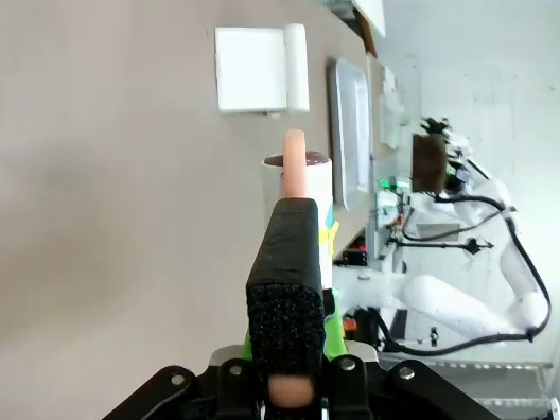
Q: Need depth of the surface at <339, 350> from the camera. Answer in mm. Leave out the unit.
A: 123
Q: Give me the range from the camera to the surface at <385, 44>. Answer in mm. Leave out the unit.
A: 3972
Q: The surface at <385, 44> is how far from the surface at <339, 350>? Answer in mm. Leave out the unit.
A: 4458
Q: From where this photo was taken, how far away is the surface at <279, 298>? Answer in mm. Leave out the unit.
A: 102
